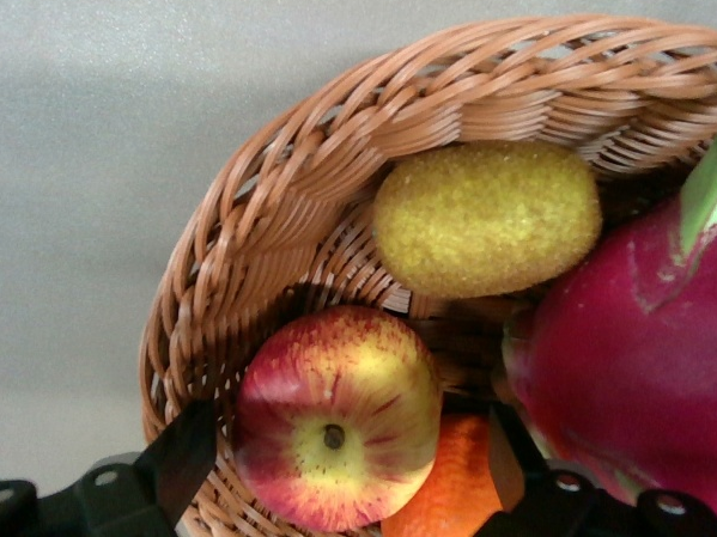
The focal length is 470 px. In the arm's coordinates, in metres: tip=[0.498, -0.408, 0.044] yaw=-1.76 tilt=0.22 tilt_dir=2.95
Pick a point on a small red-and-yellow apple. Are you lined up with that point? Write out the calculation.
Small red-and-yellow apple: pixel (333, 416)
Where the gripper would land: (352, 430)
Gap right in the image ≈ -0.004 m
Gap up in the image ≈ 0.022 m
Image right, in the arm's axes = (cos(yaw), sin(yaw)) = (cos(-1.76), sin(-1.76)) = (-0.188, -0.982)
Image up, in the arm's axes = (-sin(yaw), cos(yaw)) = (0.982, -0.188)
Move = gap right × image right + gap up × image up = -0.004 × (-0.188, -0.982) + 0.022 × (0.982, -0.188) = (0.022, 0.000) m
Goal = tip + move = (0.498, -0.408) + (0.022, 0.000) = (0.520, -0.408) m
Length of the move = √(0.022² + 0.000²) = 0.022 m
Lined up (within 0.02 m)? 0.022 ≥ 0.02, so no
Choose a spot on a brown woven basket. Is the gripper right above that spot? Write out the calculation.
Brown woven basket: pixel (283, 191)
Where the gripper would land: (352, 430)
Gap right in the image ≈ -0.014 m
Gap up in the image ≈ 0.089 m
Image right, in the arm's axes = (cos(yaw), sin(yaw)) = (cos(-1.76), sin(-1.76)) = (-0.188, -0.982)
Image up, in the arm's axes = (-sin(yaw), cos(yaw)) = (0.982, -0.188)
Move = gap right × image right + gap up × image up = -0.014 × (-0.188, -0.982) + 0.089 × (0.982, -0.188) = (0.090, -0.003) m
Goal = tip + move = (0.498, -0.408) + (0.090, -0.003) = (0.588, -0.411) m
Length of the move = √(0.090² + (-0.003)²) = 0.090 m
Lined up (within 0.02 m)? 0.090 ≥ 0.02, so no
